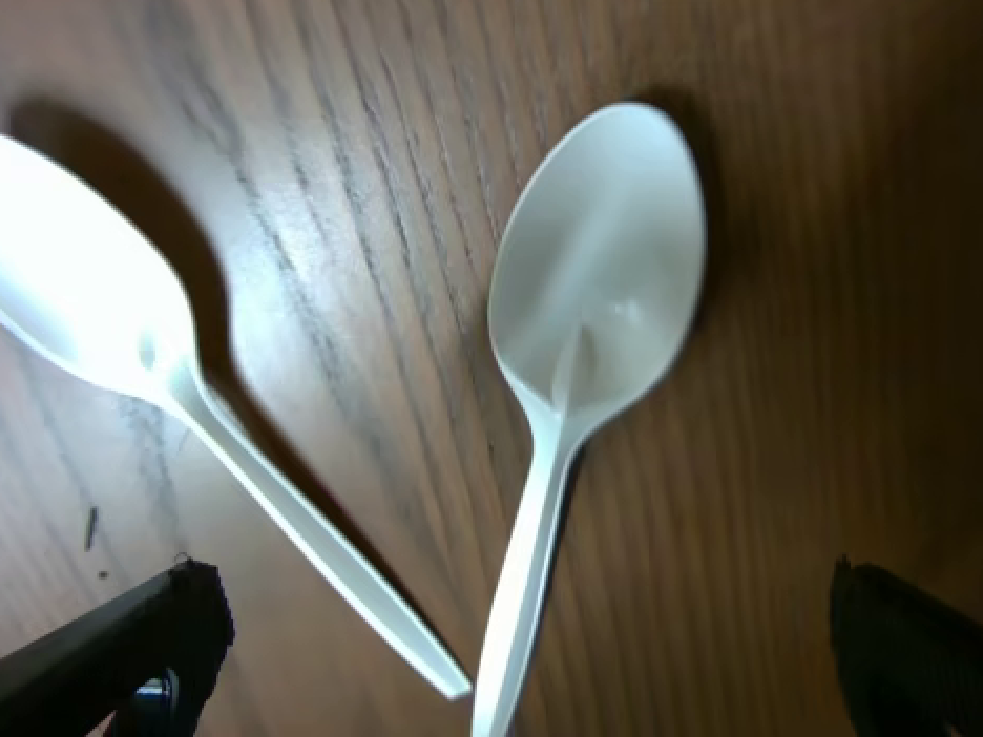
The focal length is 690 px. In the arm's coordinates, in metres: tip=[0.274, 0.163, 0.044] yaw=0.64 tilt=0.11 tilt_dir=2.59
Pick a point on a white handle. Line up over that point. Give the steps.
White handle: pixel (335, 557)
Going straight down, the gripper lands at: (529, 421)
Offset right in the image ≈ -0.047 m
Offset up in the image ≈ -0.040 m
Image right, in the arm's axes = (cos(yaw), sin(yaw)) = (cos(0.64), sin(0.64)) = (0.802, 0.597)
Image up, in the arm's axes = (-sin(yaw), cos(yaw)) = (-0.597, 0.802)
Move = offset right × image right + offset up × image up = -0.047 × (0.802, 0.597) + (-0.040) × (-0.597, 0.802) = (-0.014, -0.060) m
New position = tip + move = (0.274, 0.163) + (-0.014, -0.060) = (0.260, 0.103) m
Distance to move = √((-0.014)² + (-0.060)²) = 0.062 m
Already lined up (within 0.02 m)? 0.062 ≥ 0.02, so no
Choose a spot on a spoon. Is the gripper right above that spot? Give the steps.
Spoon: pixel (45, 253)
Going straight down, the gripper lands at: (529, 421)
Offset right in the image ≈ -0.101 m
Offset up in the image ≈ 0.035 m
Image right, in the arm's axes = (cos(yaw), sin(yaw)) = (cos(0.64), sin(0.64)) = (0.802, 0.597)
Image up, in the arm's axes = (-sin(yaw), cos(yaw)) = (-0.597, 0.802)
Move = offset right × image right + offset up × image up = -0.101 × (0.802, 0.597) + 0.035 × (-0.597, 0.802) = (-0.102, -0.032) m
New position = tip + move = (0.274, 0.163) + (-0.102, -0.032) = (0.172, 0.131) m
Distance to move = √((-0.102)² + (-0.032)²) = 0.107 m
Lined up (within 0.02 m)? 0.107 ≥ 0.02, so no
